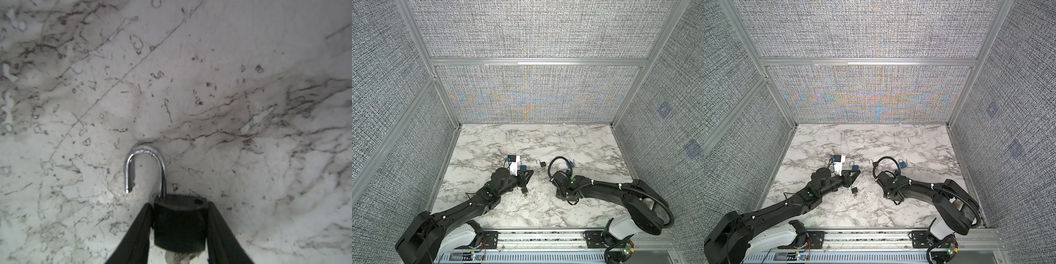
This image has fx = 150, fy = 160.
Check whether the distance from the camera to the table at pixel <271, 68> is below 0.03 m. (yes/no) No
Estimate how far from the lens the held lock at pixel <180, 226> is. About 0.085 m
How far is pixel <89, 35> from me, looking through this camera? About 0.081 m
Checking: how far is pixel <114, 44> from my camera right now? About 0.082 m
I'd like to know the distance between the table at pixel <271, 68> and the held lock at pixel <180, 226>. About 0.098 m
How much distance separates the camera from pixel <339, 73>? About 0.080 m
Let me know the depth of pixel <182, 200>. About 0.091 m
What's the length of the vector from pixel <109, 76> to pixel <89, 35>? About 0.023 m
